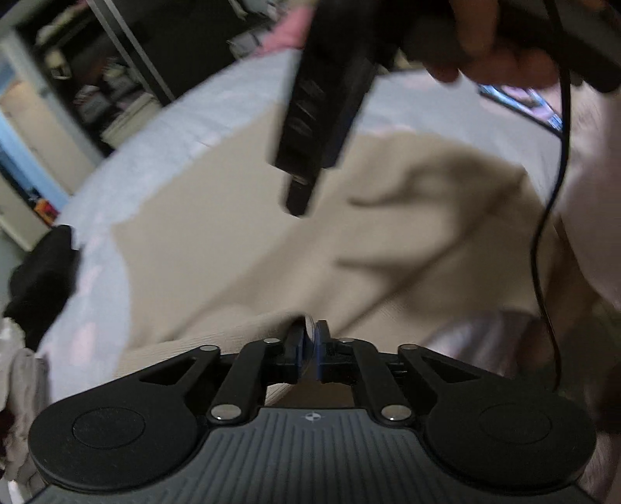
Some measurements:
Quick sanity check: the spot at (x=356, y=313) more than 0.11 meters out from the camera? Yes.
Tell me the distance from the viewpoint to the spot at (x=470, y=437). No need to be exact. Around 5 centimeters.
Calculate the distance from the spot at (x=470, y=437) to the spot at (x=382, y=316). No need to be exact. About 15 centimeters apart.
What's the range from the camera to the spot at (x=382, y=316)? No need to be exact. 19 centimeters.
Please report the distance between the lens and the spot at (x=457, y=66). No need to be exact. Its depth is about 9 centimeters.
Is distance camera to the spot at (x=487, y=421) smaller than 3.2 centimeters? No.
